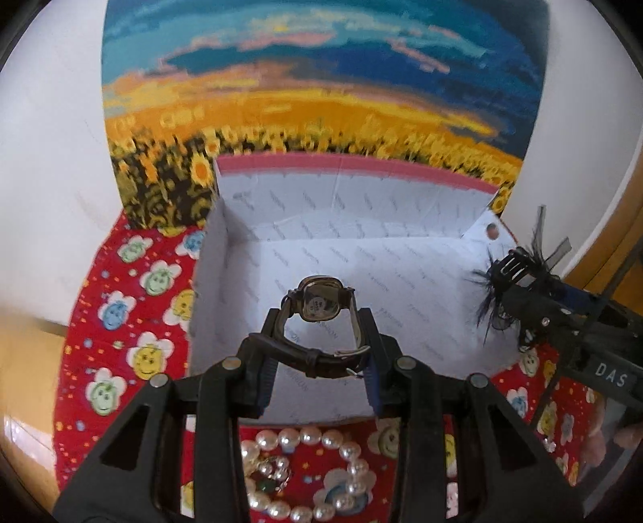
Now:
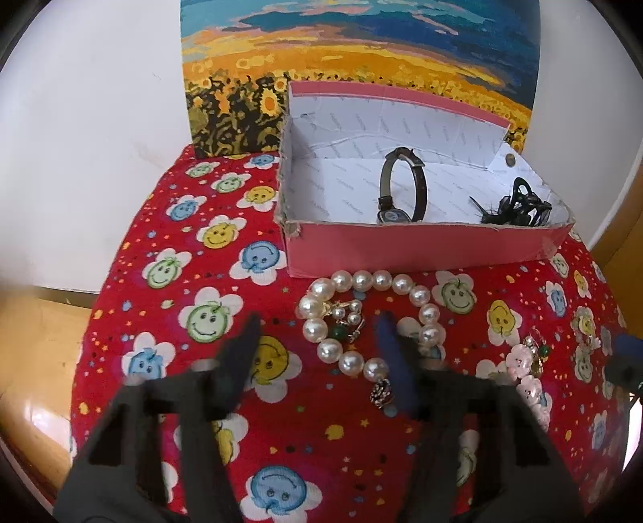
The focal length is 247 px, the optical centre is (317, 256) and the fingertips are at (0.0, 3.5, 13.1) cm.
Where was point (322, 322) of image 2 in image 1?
[249, 481]
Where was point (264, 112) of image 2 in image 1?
[195, 181]
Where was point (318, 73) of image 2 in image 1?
[259, 130]
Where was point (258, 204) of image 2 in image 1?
[185, 320]
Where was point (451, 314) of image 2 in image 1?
[385, 460]
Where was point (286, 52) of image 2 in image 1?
[218, 103]
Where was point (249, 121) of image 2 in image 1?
[180, 192]
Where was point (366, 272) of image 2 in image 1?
[292, 430]
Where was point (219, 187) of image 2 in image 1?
[148, 285]
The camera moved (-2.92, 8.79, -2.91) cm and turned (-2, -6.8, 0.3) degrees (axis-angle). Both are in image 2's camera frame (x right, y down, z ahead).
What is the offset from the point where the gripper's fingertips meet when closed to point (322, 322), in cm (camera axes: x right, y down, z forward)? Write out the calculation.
Match in image 1: (249, 481)
Lens distortion: too large to triangulate
Depth ≈ 12.8 cm
Right of the camera = (x - centre x) × depth / focal length = (322 - 317) × 12.8 / 247 = 0.3 cm
Down from the camera = (y - centre y) × depth / focal length = (322 - 256) × 12.8 / 247 = 3.4 cm
Offset = (right, down, depth) - fingertips = (0.3, 3.4, 12.8) - (0.0, 3.5, 13.1) = (0.3, -0.1, -0.3) cm
Between the fingers? yes
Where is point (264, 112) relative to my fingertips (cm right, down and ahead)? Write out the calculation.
Match in image 1: (195, 181)
Lens distortion: too large to triangulate
Depth ≈ 24.5 cm
Right of the camera ≈ -6.2 cm
Down from the camera ≈ -16.6 cm
Offset = (right, down, depth) - fingertips = (-6.2, -16.6, 24.5) - (0.0, 3.5, 13.1) = (-6.2, -20.1, 11.4) cm
Between the fingers? no
